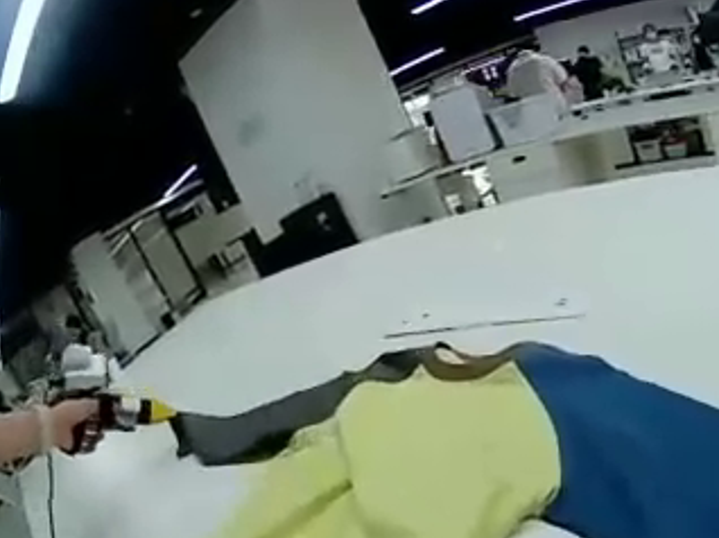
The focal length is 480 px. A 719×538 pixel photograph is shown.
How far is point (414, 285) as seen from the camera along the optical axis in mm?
810

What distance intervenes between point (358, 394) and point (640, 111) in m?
2.45

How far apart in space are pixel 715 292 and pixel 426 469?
1.080ft

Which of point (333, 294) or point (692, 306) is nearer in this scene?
point (692, 306)

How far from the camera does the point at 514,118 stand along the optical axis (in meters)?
2.29

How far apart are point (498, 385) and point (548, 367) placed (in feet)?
0.15

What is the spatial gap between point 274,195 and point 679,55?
15.256 feet

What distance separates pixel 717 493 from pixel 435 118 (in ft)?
8.32

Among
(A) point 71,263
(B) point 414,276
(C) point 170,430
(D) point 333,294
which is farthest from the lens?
(A) point 71,263

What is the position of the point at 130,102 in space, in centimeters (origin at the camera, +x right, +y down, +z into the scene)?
(-217.7, -165.3, 393.8)

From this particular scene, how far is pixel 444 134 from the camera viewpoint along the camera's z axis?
253.6cm

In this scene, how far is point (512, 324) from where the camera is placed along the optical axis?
0.51 m

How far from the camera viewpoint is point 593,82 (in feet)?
15.95

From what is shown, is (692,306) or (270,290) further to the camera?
(270,290)

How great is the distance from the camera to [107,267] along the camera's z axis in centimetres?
551.3

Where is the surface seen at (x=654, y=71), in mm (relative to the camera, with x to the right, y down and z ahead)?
(3160, -2550, 4482)

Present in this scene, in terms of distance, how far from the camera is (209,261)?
234.89 inches

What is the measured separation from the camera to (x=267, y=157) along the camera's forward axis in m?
3.20

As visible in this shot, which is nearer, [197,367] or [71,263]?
[197,367]

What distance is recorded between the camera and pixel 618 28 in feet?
15.67

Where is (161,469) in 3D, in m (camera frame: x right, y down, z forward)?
(-0.305, 0.269, 0.618)

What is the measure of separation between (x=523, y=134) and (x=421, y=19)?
3.94m

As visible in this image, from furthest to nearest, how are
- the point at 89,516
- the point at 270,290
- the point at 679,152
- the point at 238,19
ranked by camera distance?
the point at 679,152, the point at 238,19, the point at 270,290, the point at 89,516
